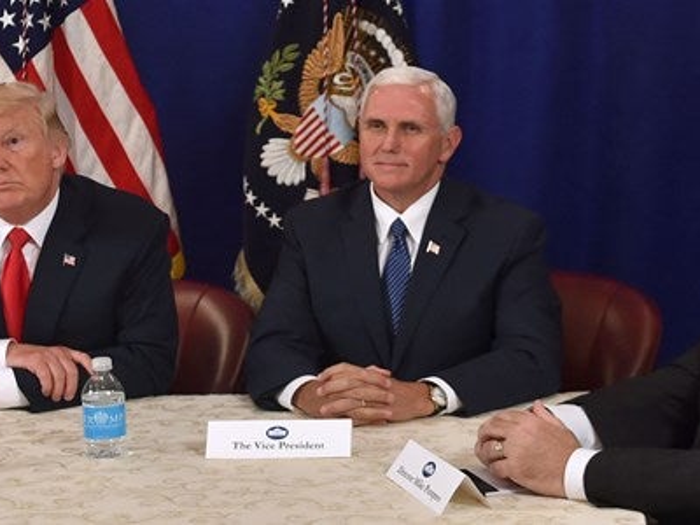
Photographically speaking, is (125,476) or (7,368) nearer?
(125,476)

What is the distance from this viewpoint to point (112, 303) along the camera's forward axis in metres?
3.78

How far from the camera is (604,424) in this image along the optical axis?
3080 mm

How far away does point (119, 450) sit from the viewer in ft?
9.78

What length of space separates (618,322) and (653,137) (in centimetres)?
143

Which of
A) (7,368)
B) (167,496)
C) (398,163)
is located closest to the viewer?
(167,496)

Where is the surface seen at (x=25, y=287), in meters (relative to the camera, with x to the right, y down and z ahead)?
(-0.78, 0.06, 3.77)

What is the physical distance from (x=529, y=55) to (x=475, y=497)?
9.53 feet

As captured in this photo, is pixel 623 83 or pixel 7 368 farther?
pixel 623 83

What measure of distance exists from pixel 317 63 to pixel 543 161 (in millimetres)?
891

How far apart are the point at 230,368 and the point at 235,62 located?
171 centimetres

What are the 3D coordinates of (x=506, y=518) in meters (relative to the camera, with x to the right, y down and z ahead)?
(0.25, 0.41, 2.51)

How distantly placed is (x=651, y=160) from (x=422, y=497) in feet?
9.66

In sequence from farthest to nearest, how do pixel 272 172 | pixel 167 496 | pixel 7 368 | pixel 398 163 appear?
pixel 272 172
pixel 398 163
pixel 7 368
pixel 167 496

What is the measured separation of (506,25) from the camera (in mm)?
5260

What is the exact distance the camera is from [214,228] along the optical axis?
555cm

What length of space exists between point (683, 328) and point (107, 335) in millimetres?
2387

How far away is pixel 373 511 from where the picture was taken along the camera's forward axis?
2.55m

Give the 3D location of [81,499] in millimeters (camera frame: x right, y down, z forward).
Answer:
(-454, 401, 2659)

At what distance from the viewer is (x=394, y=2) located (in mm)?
4951

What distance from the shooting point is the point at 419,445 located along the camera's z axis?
9.02ft

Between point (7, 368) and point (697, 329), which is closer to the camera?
point (7, 368)

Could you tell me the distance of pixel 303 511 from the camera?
2552 mm
